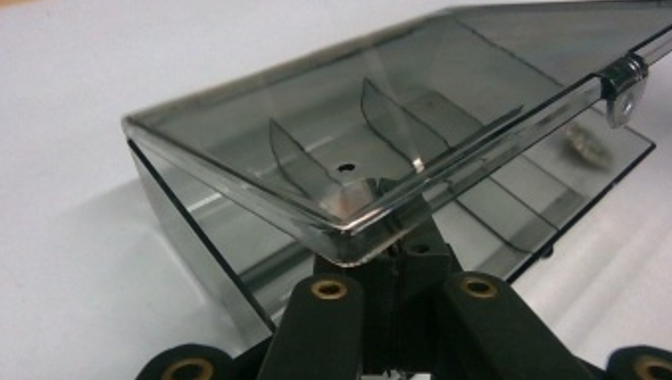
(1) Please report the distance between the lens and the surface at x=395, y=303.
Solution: approximately 7.7 centimeters
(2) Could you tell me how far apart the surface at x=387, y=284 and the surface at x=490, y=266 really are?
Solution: approximately 12.6 centimeters
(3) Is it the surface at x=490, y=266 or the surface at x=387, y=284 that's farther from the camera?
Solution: the surface at x=490, y=266
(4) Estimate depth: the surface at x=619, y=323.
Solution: approximately 17.7 centimeters
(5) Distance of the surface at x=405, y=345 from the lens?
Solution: approximately 7.6 centimeters
